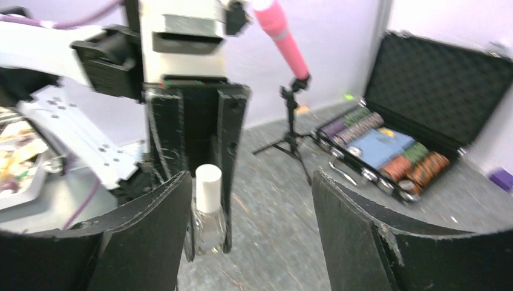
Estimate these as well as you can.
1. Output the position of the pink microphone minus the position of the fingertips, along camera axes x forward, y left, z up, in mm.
(305, -49, 209)
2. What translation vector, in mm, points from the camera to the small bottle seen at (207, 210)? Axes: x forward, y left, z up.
(177, 32, -43)
